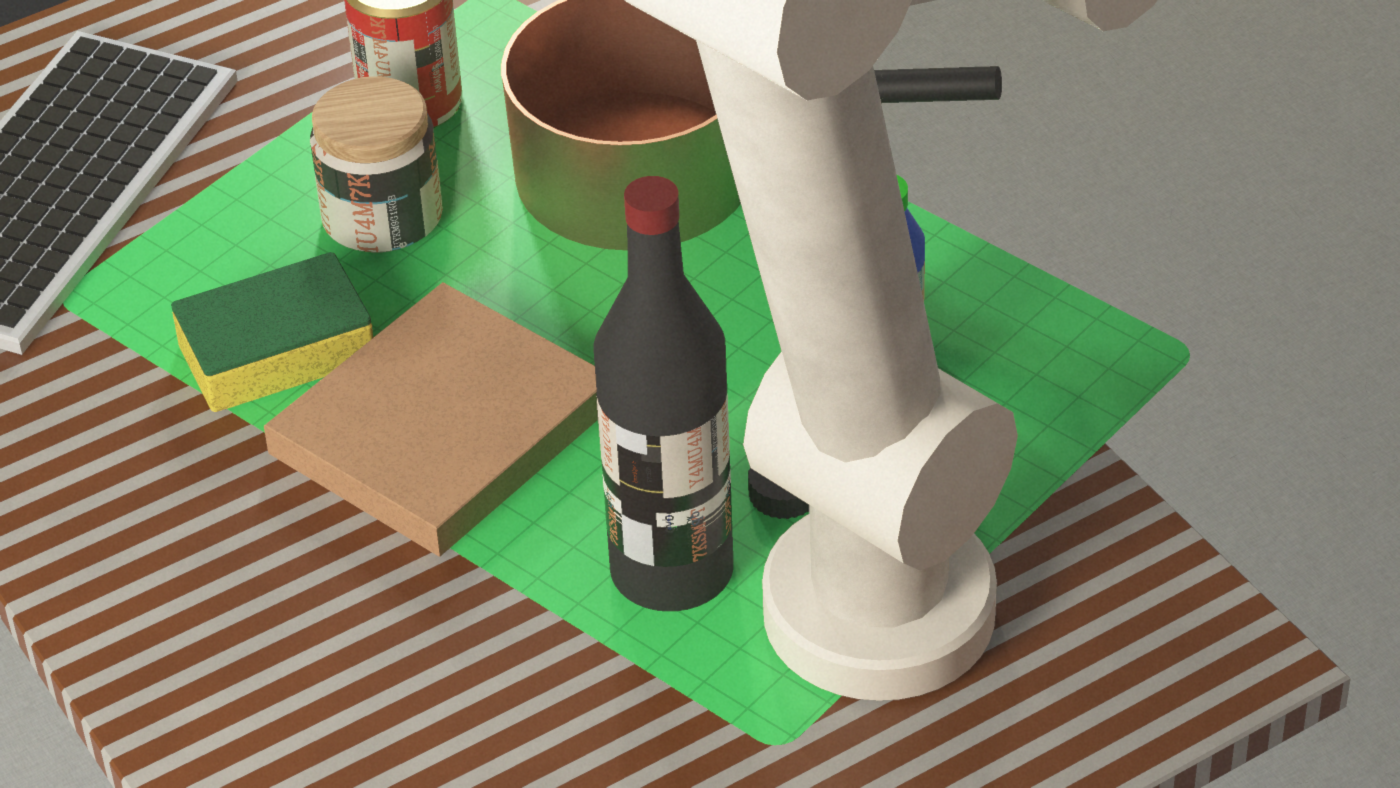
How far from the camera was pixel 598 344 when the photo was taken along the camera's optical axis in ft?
6.374

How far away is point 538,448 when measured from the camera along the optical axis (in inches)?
83.78

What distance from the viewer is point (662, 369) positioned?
1919mm

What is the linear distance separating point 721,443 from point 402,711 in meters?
0.247

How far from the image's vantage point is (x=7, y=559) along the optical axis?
2.102 meters

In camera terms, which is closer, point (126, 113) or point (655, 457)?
point (655, 457)

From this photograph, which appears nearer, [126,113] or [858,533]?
[858,533]

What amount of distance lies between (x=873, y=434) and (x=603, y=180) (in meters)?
0.441

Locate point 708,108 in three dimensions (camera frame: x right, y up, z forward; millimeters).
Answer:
(6, 200, 2385)

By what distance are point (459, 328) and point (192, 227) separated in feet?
0.772

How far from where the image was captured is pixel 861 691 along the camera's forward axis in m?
1.990

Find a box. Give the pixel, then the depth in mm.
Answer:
(438,418), 2141 mm

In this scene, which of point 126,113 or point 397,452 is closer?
point 397,452

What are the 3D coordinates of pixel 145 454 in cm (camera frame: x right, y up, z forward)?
(-35.3, -3.8, 216.4)

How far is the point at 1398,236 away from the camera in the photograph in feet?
11.727

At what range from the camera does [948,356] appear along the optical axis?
86.79 inches

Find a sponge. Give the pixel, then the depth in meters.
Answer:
[271,330], 2.186 meters

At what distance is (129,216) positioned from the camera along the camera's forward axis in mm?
2324

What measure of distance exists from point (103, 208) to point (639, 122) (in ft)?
1.228
